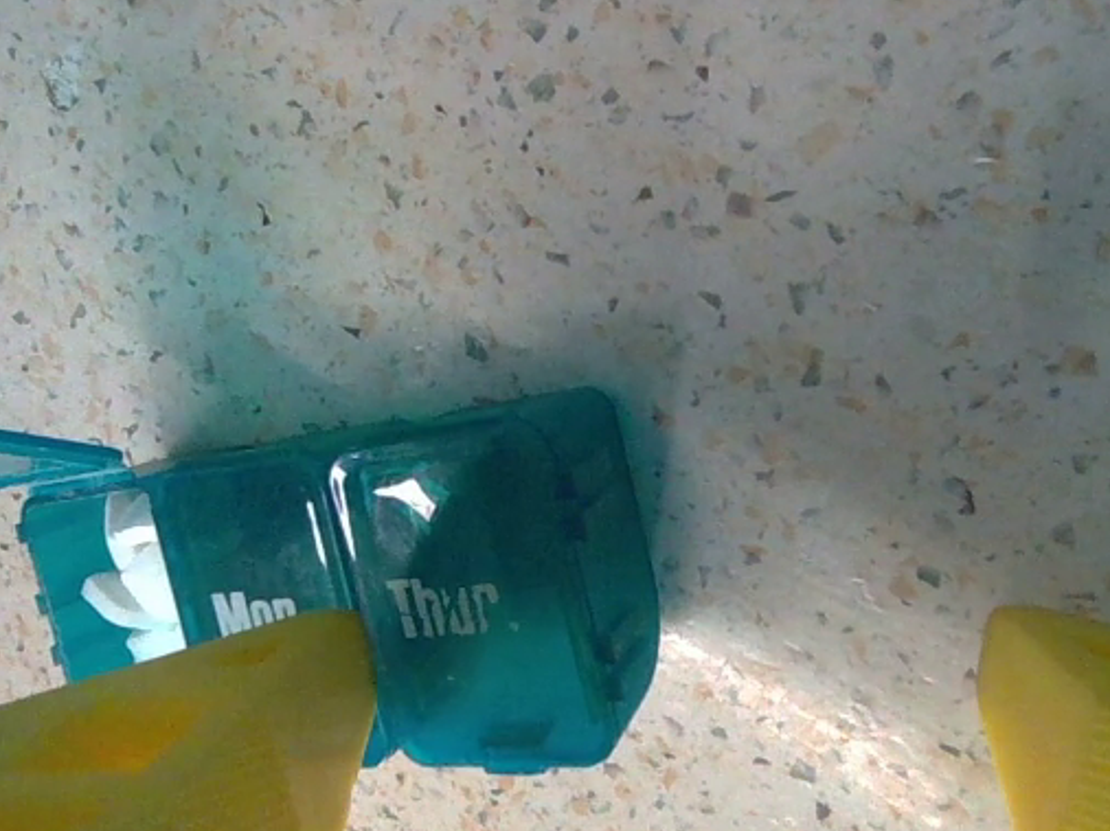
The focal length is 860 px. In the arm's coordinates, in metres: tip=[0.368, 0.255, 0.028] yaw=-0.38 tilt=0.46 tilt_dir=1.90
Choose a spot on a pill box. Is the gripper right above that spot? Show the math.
Pill box: pixel (428, 599)
Spot straight below the gripper: (715, 590)
Error right in the image ≈ -0.026 m
Error up in the image ≈ 0.006 m
Image right, in the arm's axes = (cos(yaw), sin(yaw)) = (cos(-0.38), sin(-0.38)) = (0.929, -0.371)
Image up, in the arm's axes = (-sin(yaw), cos(yaw)) = (0.371, 0.929)
Move = error right · image right + error up · image up = -0.026 · (0.929, -0.371) + 0.006 · (0.371, 0.929) = (-0.022, 0.015) m
Target = tip + move = (0.368, 0.255) + (-0.022, 0.015) = (0.346, 0.270) m
Distance to move = √((-0.022)² + 0.015²) = 0.027 m
Lined up (within 0.02 m)? 0.027 ≥ 0.02, so no
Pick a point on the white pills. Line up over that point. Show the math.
White pills: pixel (128, 593)
Spot straight below the gripper: (715, 590)
Error right in the image ≈ -0.077 m
Error up in the image ≈ -0.002 m
Image right, in the arm's axes = (cos(yaw), sin(yaw)) = (cos(-0.38), sin(-0.38)) = (0.929, -0.371)
Image up, in the arm's axes = (-sin(yaw), cos(yaw)) = (0.371, 0.929)
Move = error right · image right + error up · image up = -0.077 · (0.929, -0.371) + (-0.002) · (0.371, 0.929) = (-0.072, 0.027) m
Target = tip + move = (0.368, 0.255) + (-0.072, 0.027) = (0.296, 0.282) m
Distance to move = √((-0.072)² + 0.027²) = 0.077 m
Lined up before moving (within 0.02 m)? 0.077 ≥ 0.02, so no
